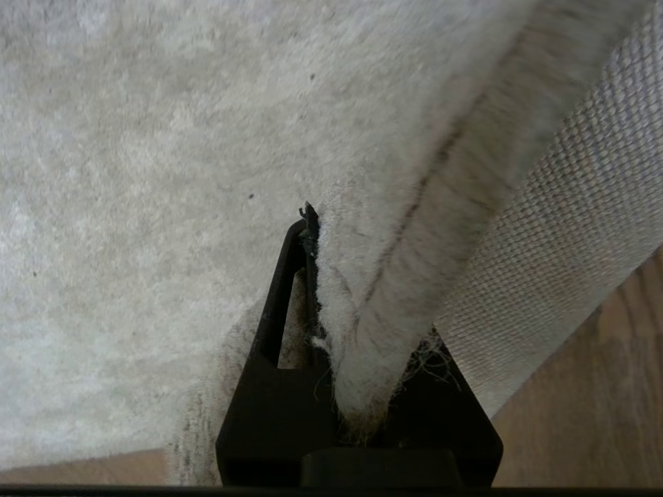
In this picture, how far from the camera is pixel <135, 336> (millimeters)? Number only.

382

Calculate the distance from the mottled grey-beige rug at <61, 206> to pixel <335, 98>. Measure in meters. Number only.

0.213

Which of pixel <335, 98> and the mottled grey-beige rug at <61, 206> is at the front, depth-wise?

pixel <335, 98>

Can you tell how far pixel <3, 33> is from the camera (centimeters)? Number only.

24.8

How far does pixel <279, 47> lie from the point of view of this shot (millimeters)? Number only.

253

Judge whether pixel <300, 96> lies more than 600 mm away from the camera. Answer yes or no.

no

